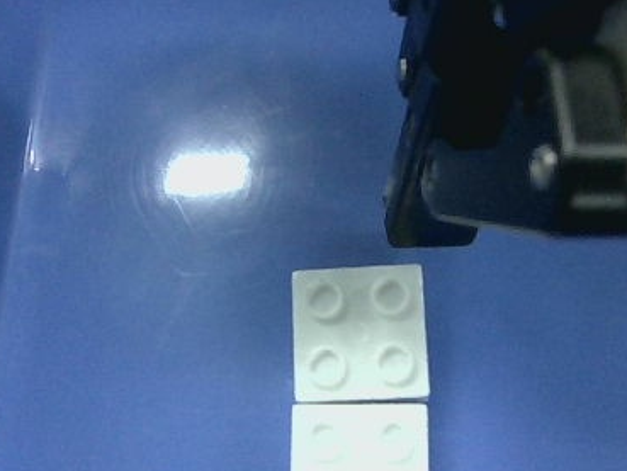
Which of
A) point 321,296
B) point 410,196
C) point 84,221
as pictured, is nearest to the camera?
point 410,196

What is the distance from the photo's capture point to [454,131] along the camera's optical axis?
13.9 cm

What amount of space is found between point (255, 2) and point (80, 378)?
118mm

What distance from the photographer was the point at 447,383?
20.2 centimetres

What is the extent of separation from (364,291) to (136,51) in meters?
0.104

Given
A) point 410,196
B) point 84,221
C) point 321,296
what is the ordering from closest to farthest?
point 410,196 → point 321,296 → point 84,221

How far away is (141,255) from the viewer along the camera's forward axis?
8.64 inches

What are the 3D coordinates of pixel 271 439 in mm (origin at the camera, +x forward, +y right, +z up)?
(203, -11, -52)

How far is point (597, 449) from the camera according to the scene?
194mm

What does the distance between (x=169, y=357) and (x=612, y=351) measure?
0.115 m

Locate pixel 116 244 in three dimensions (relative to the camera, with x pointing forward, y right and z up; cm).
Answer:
(22.1, -5.5, -0.2)

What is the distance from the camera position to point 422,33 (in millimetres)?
129

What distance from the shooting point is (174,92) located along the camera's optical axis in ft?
0.758

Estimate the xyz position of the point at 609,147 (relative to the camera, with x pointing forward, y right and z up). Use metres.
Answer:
(0.090, 0.034, 0.010)

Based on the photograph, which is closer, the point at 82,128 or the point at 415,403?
the point at 415,403

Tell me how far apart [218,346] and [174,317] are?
15mm

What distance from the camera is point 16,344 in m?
0.217

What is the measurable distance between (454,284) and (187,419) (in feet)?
0.257

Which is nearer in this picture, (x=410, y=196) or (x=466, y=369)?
(x=410, y=196)

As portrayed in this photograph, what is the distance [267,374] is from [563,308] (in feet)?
0.259

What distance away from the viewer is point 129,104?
0.760 feet

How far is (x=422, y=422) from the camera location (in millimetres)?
181

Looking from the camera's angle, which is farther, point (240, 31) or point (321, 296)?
point (240, 31)
